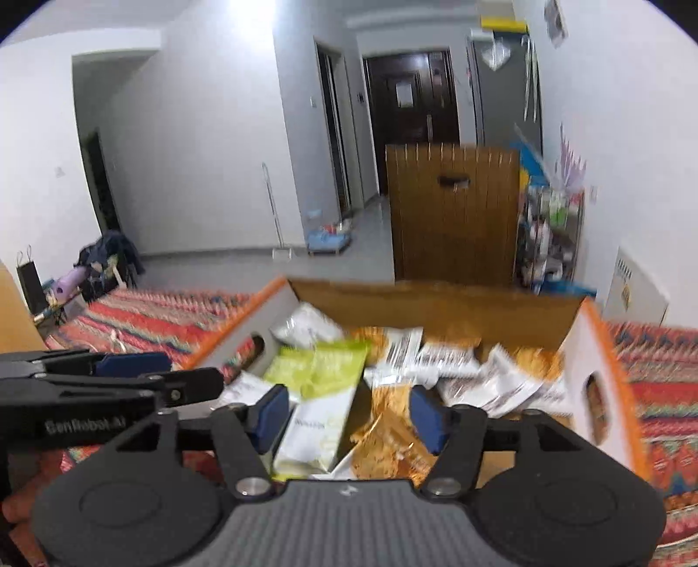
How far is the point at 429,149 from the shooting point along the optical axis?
81.8 cm

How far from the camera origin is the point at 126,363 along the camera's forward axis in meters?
0.17

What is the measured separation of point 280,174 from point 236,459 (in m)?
2.65

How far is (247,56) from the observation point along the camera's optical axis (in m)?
1.86

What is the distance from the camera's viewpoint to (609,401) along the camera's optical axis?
0.17 m

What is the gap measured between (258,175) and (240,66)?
0.98 meters

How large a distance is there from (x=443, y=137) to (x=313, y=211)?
2269 mm

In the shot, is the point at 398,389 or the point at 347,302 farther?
the point at 347,302

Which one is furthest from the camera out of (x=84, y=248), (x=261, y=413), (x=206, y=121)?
(x=206, y=121)

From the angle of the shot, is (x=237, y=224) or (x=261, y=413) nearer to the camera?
(x=261, y=413)

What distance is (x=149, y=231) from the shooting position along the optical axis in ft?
10.48

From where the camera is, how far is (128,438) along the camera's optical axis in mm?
64

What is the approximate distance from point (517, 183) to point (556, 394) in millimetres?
714

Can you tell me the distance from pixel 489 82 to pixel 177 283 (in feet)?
10.15

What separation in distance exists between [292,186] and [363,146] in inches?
74.60

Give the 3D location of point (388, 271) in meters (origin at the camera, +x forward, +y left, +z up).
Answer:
(2.238, -0.260, 0.301)

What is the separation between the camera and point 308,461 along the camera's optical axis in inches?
8.02

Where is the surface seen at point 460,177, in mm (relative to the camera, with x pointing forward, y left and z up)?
(804, -302, 378)

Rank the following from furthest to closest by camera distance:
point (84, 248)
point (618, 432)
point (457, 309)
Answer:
point (84, 248)
point (457, 309)
point (618, 432)

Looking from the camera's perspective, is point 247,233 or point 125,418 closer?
point 125,418

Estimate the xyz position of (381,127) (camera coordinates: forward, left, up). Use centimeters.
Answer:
(382.4, -40.2, 251.7)

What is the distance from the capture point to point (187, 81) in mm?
2084

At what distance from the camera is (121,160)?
109.59 inches
